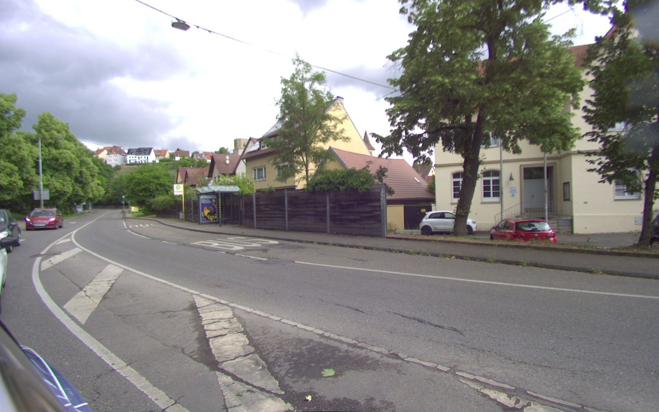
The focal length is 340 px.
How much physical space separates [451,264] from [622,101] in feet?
18.9

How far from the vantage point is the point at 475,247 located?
10285 millimetres

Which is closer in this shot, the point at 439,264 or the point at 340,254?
the point at 439,264

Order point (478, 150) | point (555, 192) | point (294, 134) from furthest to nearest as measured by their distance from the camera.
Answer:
point (555, 192) → point (294, 134) → point (478, 150)

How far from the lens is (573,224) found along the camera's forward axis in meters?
19.7

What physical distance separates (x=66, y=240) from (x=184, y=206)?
49.0 feet

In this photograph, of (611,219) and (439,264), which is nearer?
(439,264)

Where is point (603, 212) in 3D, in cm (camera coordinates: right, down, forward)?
(1562, 40, 1916)

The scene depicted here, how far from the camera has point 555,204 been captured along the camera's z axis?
21939mm

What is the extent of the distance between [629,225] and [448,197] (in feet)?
32.4

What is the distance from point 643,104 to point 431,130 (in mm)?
7207

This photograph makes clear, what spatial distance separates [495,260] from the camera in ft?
27.4

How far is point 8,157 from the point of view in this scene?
3394 centimetres

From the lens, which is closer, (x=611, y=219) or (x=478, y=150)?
(x=478, y=150)

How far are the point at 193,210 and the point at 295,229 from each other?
15.9 m

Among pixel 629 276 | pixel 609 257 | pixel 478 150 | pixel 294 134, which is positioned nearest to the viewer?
pixel 629 276

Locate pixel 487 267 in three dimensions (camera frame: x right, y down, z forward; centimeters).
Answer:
(374, 139, 784)

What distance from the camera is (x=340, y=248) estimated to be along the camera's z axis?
1178 cm

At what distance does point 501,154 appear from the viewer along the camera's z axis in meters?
20.9

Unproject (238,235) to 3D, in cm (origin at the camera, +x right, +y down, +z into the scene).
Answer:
(-432, 150, 1718)

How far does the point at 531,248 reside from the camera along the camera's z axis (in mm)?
9483

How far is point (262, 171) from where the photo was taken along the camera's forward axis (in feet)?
124

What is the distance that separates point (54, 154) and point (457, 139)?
54542 millimetres
